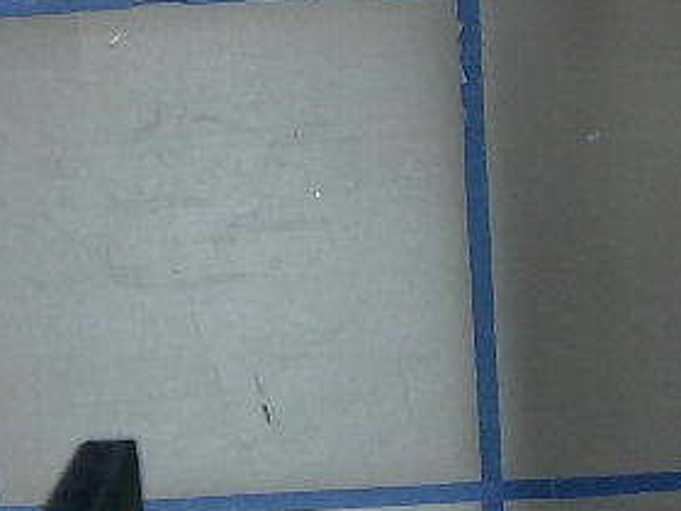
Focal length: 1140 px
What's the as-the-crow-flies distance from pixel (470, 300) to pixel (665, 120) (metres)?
0.115 metres
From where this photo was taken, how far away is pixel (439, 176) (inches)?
19.4 inches
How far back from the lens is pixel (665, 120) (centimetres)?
47.6 centimetres
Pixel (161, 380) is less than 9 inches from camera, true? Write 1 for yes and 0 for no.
0
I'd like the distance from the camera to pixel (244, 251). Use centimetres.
50.8 centimetres
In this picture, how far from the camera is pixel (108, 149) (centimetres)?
50.1 centimetres
